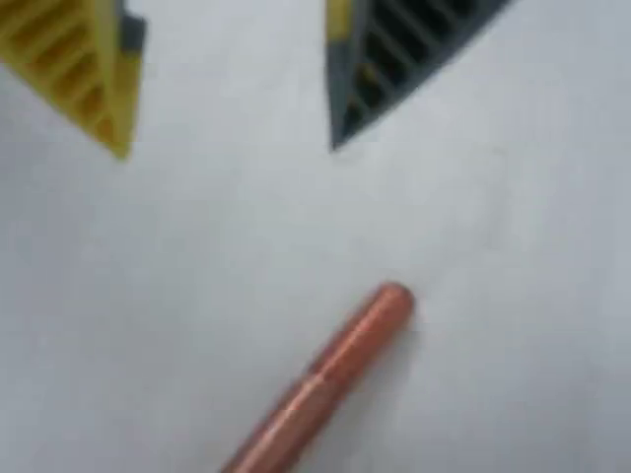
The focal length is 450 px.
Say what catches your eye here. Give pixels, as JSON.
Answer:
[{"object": "bolt", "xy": [325, 379]}]

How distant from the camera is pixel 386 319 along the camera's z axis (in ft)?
0.67

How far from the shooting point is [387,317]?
0.670 feet
